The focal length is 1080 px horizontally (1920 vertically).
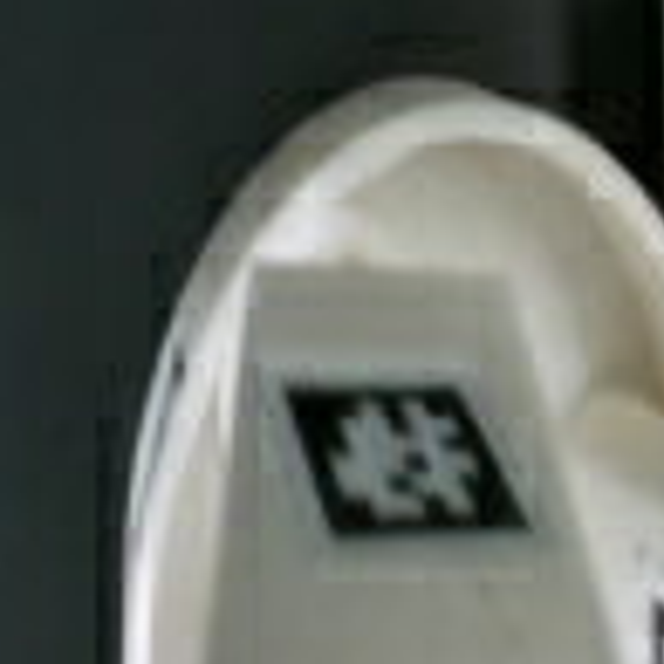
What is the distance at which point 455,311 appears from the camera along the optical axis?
0.418 feet

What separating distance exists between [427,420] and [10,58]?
91 mm

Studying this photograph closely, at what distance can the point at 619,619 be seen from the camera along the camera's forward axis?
151 mm

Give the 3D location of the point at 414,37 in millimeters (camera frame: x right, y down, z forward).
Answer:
(14, -28, 184)

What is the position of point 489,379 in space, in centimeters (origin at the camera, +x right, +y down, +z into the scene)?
(1.7, 0.3, 11.8)

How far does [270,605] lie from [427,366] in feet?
0.121

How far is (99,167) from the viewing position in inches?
6.95

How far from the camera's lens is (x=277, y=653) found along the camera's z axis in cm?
8.2

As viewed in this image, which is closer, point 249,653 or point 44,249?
point 249,653

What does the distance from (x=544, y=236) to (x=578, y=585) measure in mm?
88

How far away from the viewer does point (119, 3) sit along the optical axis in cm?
17.5

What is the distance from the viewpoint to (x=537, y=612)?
90 millimetres

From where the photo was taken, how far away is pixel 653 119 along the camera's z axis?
193 mm

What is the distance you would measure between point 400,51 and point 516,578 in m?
0.098

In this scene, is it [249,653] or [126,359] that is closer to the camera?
[249,653]

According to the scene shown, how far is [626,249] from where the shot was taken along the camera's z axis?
169 mm

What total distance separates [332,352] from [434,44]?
0.246 ft

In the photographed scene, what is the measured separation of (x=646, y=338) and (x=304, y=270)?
0.075m

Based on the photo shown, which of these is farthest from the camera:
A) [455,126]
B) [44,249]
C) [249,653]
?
[44,249]

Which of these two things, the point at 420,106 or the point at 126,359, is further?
the point at 126,359

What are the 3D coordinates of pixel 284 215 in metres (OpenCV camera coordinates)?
(-0.007, -0.009, 0.152)

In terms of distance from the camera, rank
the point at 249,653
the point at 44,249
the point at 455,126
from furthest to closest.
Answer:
the point at 44,249
the point at 455,126
the point at 249,653

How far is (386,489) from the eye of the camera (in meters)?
0.101
